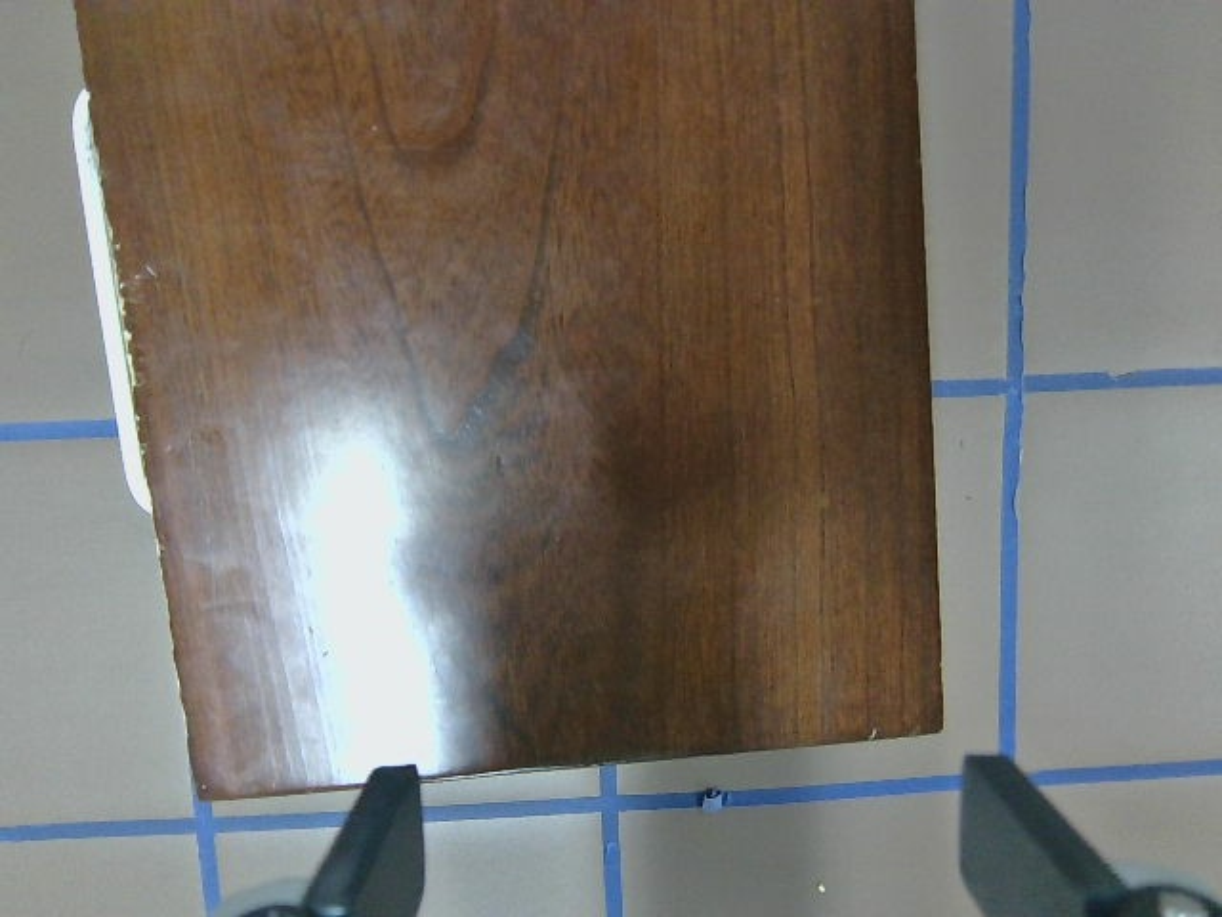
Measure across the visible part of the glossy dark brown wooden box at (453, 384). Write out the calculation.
Physical span ≈ 25.8 cm
Edges: (136, 399), (926, 363)
Span in pixels = sqrt((926 - 136)^2 + (399 - 363)^2) = 791 px
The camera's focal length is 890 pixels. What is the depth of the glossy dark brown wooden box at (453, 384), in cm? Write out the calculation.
Distance from the camera = focal length * physical span / span in pixels = 890 * 25.8 / 791 = 29.0 cm
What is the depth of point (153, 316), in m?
0.282
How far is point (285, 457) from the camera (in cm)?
29.0
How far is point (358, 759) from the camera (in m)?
0.305
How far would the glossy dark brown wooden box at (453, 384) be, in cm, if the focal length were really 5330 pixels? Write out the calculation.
Distance from the camera = focal length * physical span / span in pixels = 5330 * 25.8 / 791 = 173.8 cm
